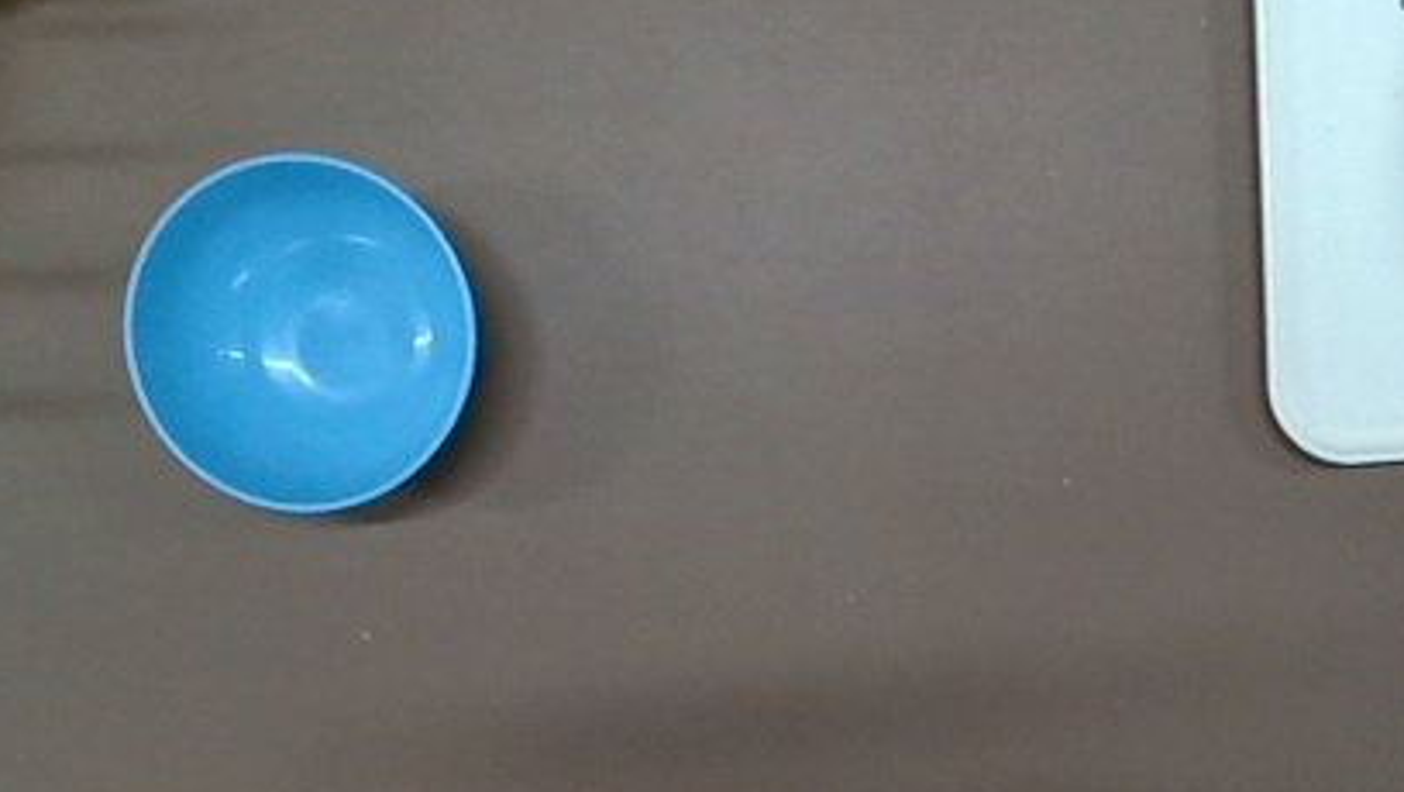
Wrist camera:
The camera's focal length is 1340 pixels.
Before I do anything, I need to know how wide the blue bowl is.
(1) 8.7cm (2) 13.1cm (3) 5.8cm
2

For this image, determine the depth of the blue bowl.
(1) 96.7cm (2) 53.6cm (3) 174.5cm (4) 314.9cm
2

